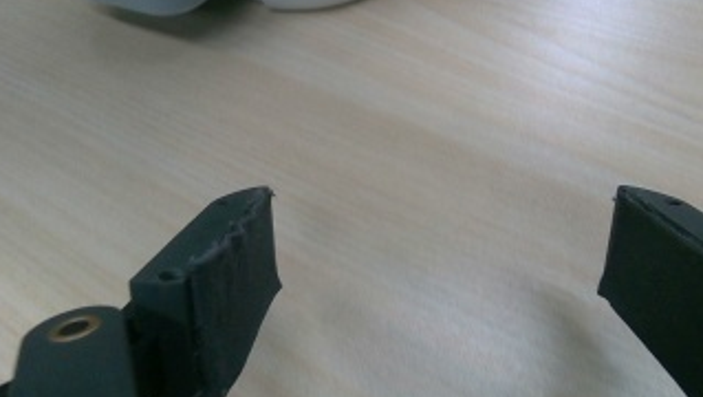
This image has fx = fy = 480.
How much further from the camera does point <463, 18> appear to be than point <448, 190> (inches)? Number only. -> 1.6
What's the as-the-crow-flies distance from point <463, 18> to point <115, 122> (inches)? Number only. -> 5.1
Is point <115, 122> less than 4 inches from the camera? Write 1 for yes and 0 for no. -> 0
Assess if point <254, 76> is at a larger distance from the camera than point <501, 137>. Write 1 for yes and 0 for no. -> 1
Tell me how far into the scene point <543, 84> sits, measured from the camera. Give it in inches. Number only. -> 6.2
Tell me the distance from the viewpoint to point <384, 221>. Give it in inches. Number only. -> 5.3
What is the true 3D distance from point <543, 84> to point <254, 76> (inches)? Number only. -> 4.0
